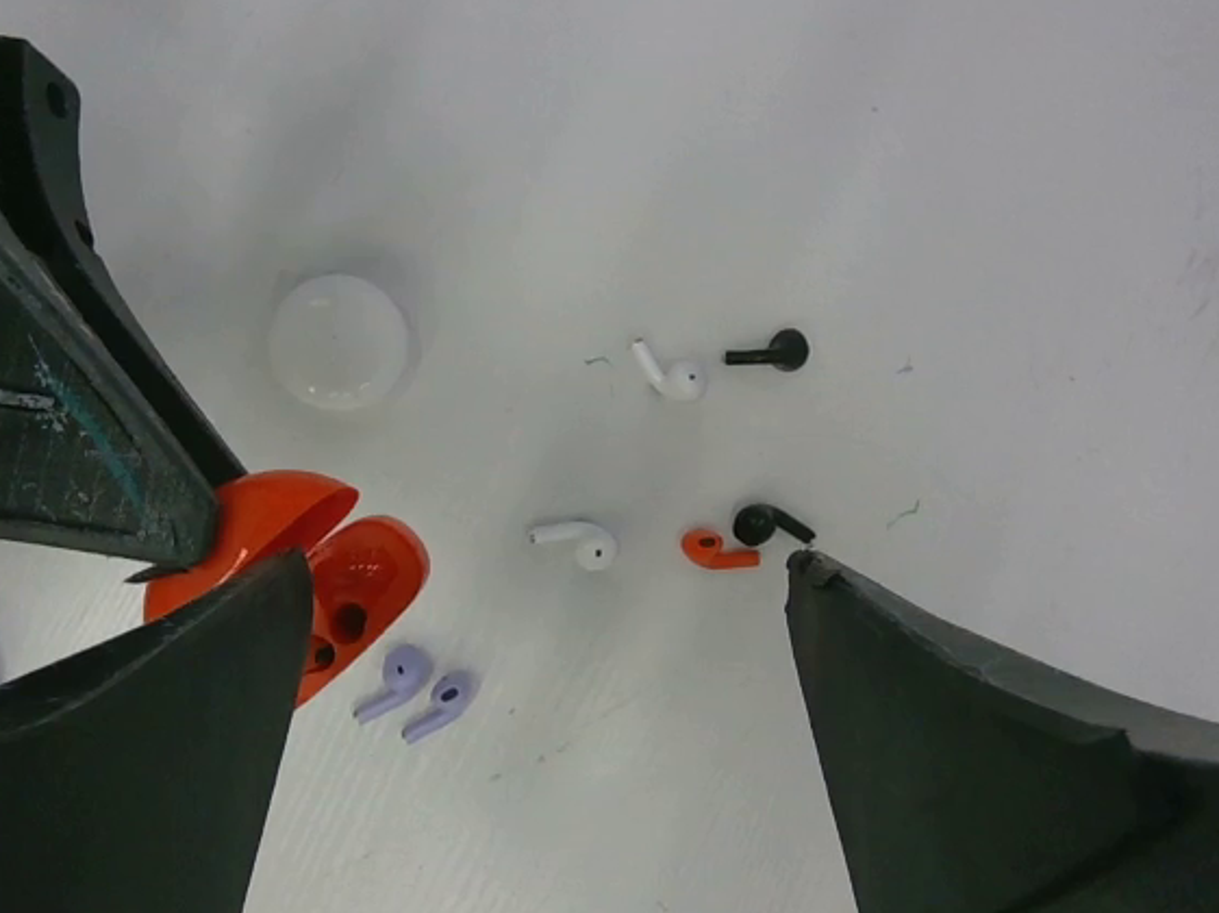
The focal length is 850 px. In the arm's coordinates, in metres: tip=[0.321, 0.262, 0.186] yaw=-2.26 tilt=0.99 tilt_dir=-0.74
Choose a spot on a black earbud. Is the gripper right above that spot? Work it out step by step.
Black earbud: at (755, 524)
Spot straight below the gripper: (516, 563)
Offset right in the picture ≈ 0.089 m
Offset up in the picture ≈ 0.014 m
Picture right, in the arm's axes = (cos(yaw), sin(yaw)) = (cos(-2.26), sin(-2.26)) = (-0.636, -0.772)
Picture up, in the arm's axes = (-sin(yaw), cos(yaw)) = (0.772, -0.636)
Move = offset right · picture right + offset up · picture up = 0.089 · (-0.636, -0.772) + 0.014 · (0.772, -0.636) = (-0.046, -0.078) m
Target = tip + move = (0.321, 0.262) + (-0.046, -0.078) = (0.275, 0.184) m
Distance to move = √((-0.046)² + (-0.078)²) = 0.091 m
Lined up (within 0.02 m)? 0.091 ≥ 0.02, so no
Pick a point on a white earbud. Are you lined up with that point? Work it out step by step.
White earbud: at (681, 383)
Spot straight below the gripper: (516, 563)
Offset right in the picture ≈ 0.062 m
Offset up in the picture ≈ 0.066 m
Picture right, in the arm's axes = (cos(yaw), sin(yaw)) = (cos(-2.26), sin(-2.26)) = (-0.636, -0.772)
Picture up, in the arm's axes = (-sin(yaw), cos(yaw)) = (0.772, -0.636)
Move = offset right · picture right + offset up · picture up = 0.062 · (-0.636, -0.772) + 0.066 · (0.772, -0.636) = (0.012, -0.090) m
Target = tip + move = (0.321, 0.262) + (0.012, -0.090) = (0.333, 0.172) m
Distance to move = √(0.012² + (-0.090)²) = 0.091 m
Lined up (within 0.02 m)? 0.091 ≥ 0.02, so no
